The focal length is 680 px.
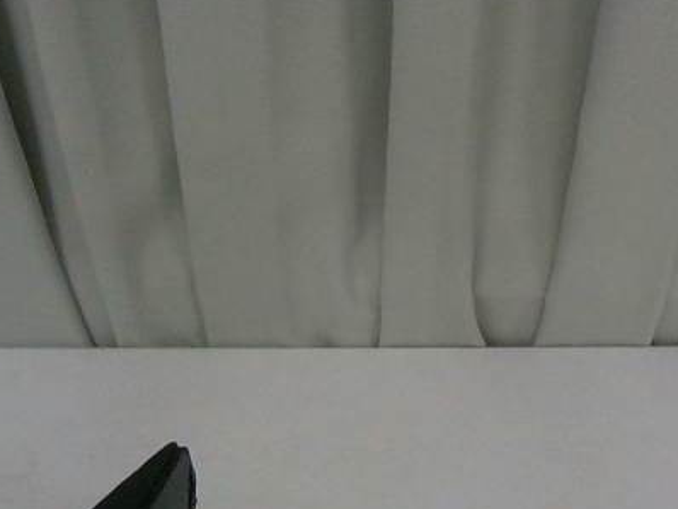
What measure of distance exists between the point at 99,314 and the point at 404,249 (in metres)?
0.261

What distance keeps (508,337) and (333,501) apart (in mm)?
211

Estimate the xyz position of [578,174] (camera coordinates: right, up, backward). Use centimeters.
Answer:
(15.9, 5.3, -44.6)

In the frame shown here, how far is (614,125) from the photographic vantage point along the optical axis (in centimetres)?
42.2

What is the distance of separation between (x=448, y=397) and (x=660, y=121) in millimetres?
241

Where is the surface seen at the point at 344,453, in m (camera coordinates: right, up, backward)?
(0.004, -0.136, -0.457)

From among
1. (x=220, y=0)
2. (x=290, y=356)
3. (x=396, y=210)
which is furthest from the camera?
(x=290, y=356)

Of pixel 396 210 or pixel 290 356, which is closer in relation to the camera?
pixel 396 210

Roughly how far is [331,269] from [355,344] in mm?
80

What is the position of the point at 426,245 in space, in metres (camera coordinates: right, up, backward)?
(0.064, 0.006, -0.489)

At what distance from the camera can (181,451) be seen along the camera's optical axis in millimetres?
98

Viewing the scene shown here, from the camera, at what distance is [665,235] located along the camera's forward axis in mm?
465

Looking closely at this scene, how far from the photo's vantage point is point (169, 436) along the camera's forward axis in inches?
18.95

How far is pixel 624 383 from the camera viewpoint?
507 mm

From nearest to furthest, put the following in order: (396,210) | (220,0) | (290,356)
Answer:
1. (220,0)
2. (396,210)
3. (290,356)

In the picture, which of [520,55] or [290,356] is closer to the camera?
[520,55]

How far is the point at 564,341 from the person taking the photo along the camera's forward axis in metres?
0.544

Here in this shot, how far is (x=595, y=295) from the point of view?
1.659ft

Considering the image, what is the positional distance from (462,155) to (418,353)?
0.596 feet

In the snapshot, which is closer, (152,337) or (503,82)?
(503,82)

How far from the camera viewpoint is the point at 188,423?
0.493 m

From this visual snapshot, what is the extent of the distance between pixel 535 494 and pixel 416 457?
82 mm

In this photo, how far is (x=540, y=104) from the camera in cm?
44.4
